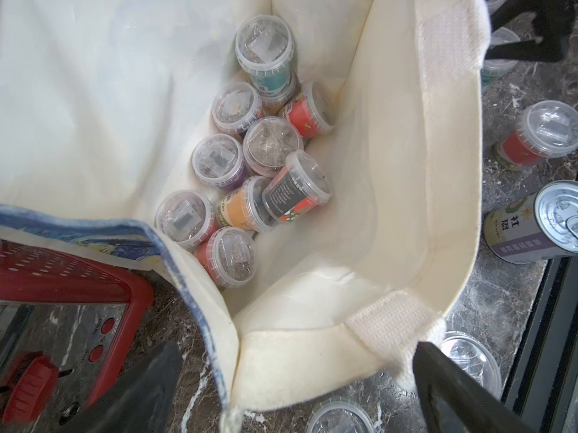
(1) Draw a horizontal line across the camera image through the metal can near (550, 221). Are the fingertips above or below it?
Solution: Below.
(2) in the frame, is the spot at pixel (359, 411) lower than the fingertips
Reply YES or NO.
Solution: YES.
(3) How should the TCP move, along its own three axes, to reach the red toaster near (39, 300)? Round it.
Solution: 22 cm left / 7 cm down / 9 cm forward.
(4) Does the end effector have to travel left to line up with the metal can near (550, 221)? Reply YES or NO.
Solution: NO.
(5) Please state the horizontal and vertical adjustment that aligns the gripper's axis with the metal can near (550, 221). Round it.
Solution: 26 cm right / 3 cm down.
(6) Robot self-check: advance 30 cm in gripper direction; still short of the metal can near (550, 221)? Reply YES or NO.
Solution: NO.
